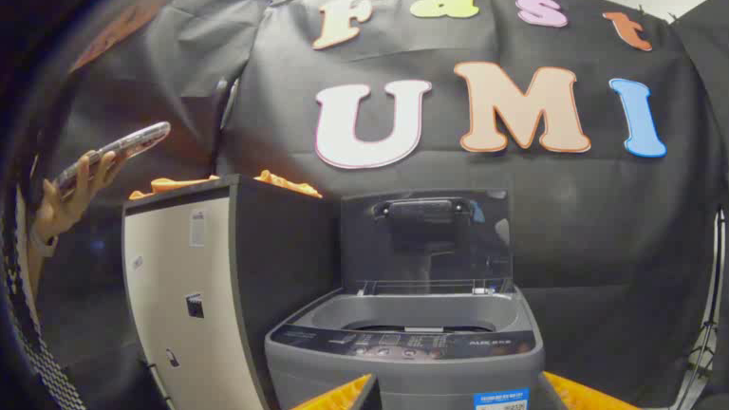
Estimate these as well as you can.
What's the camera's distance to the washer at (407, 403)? About 24.3 cm.
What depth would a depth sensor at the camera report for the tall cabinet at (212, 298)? About 38.3 cm.
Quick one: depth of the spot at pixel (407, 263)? About 63.6 cm.
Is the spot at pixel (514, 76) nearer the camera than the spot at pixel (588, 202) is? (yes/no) No.
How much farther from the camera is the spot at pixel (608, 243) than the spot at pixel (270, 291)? About 13.6 cm.
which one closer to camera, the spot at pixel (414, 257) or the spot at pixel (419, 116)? The spot at pixel (414, 257).
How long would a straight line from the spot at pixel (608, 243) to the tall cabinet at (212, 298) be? About 81.3 cm.
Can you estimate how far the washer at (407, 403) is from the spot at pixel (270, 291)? About 26.5 cm.
